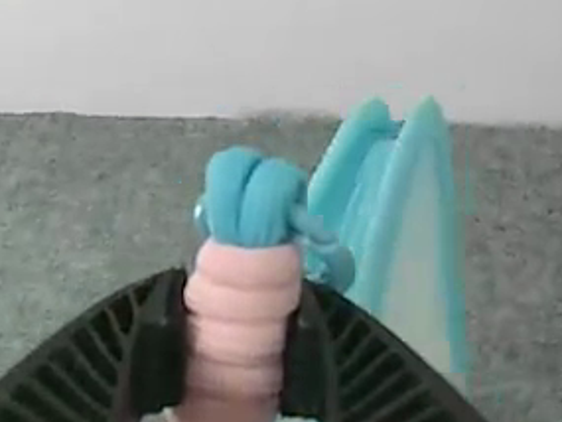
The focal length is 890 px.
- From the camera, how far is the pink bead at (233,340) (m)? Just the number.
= 0.122
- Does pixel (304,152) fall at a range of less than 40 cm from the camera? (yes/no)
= no
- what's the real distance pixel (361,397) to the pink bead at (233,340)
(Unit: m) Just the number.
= 0.023
